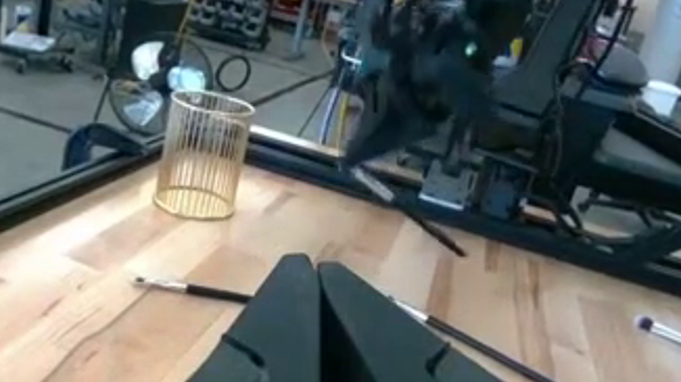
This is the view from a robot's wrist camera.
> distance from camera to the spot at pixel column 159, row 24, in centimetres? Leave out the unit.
312.6
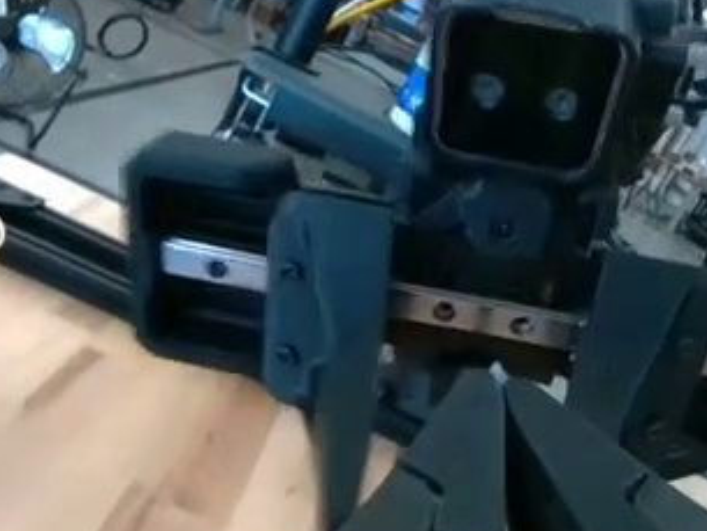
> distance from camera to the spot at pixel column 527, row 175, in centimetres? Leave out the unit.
19.3
